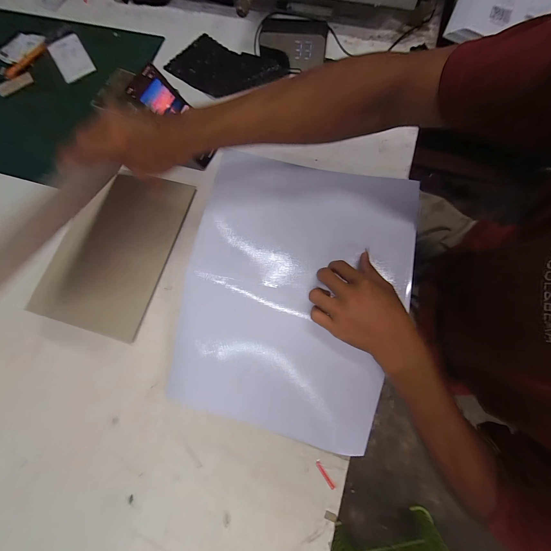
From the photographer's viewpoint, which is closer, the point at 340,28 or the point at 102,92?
the point at 102,92

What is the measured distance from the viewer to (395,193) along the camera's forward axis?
37.4cm

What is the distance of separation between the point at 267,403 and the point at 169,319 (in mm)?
219

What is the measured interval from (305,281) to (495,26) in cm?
55.0

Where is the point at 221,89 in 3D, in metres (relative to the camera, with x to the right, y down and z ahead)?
(-0.120, -0.415, 0.543)

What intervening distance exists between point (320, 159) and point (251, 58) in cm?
32.1

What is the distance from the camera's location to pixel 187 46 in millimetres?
603

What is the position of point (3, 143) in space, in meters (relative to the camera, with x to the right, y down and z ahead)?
(-0.651, -0.316, 0.580)

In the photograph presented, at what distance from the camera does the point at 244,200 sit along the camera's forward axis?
39.4 centimetres

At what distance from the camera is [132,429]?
14.62 inches

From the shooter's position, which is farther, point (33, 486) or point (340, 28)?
point (340, 28)

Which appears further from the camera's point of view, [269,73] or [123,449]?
[269,73]

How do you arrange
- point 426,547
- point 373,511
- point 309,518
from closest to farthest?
point 309,518, point 426,547, point 373,511

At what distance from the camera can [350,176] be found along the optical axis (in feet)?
1.293

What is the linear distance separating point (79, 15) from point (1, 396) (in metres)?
0.953

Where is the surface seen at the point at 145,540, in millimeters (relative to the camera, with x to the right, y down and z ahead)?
(-183, 373, 342)

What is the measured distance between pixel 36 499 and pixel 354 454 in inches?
18.35

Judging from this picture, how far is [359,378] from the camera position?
14.78 inches

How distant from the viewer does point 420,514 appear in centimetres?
87.4

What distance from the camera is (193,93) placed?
0.565m

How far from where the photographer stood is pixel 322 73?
260mm

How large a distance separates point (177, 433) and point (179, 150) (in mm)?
400

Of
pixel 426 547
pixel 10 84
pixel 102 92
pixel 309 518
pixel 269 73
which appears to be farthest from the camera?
pixel 426 547
